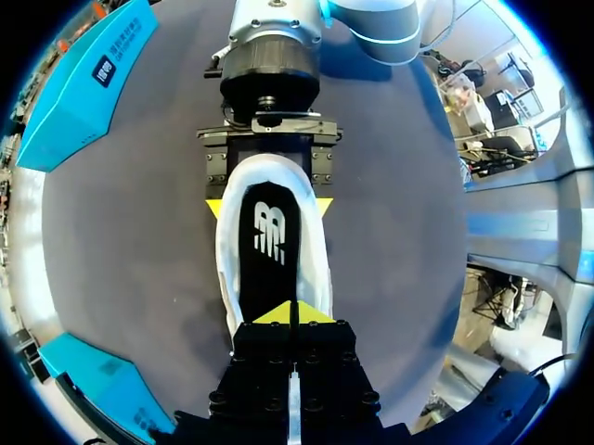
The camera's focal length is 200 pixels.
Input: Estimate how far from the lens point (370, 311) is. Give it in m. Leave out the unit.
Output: 0.243
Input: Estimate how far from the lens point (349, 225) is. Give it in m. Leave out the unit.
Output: 0.237
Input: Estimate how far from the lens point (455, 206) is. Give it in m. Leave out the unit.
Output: 0.265
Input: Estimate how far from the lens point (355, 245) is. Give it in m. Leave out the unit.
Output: 0.239
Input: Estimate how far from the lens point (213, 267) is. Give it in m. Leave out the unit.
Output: 0.218
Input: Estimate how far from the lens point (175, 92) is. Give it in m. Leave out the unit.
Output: 0.205
